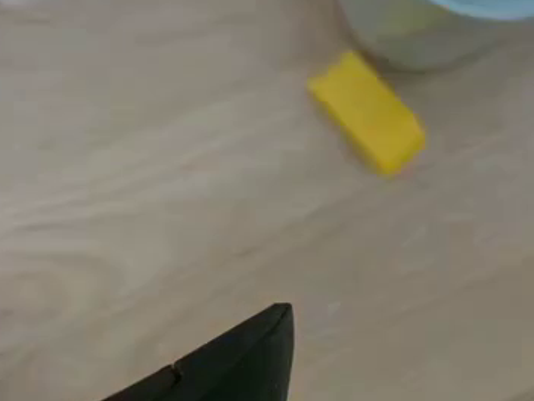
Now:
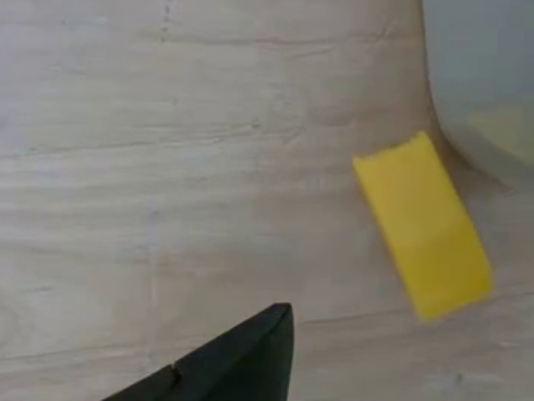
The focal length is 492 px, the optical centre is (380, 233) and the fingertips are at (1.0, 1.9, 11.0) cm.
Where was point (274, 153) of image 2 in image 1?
[253, 99]
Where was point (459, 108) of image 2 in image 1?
[367, 29]
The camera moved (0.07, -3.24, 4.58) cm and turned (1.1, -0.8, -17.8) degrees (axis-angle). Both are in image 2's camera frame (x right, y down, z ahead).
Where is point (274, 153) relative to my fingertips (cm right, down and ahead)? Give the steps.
Match in image 1: (253, 99)
Lens distortion: small
With the camera's turn undone = (253, 99) rotated by (-1.1, 0.8, 17.8) degrees = (306, 78)
Parallax in y = 78 - 153 = -75 px
Pixels from centre = 78 - 233 = -155 px
Depth = (focal length × move down - pixels from centre × move ahead) / parallax = (492 × (-3.24) - (-155) × 4.58) / (-75) = (-1594.08 - (-709.9)) / (-75) = -884.18 / (-75) = 11.8 cm
Right of the camera = (x - centre x) × depth / focal length = (274 - 380) × 11.8 / 492 = -2.5 cm
Down from the camera = (y - centre y) × depth / focal length = (153 - 233) × 11.8 / 492 = -1.9 cm
From the fingertips = (right, down, depth) - fingertips = (-2.5, -1.9, 11.8) - (1.0, 1.9, 11.0) = (-3.5, -3.8, 0.8) cm
If I closed now, would that point be between the fingertips? no
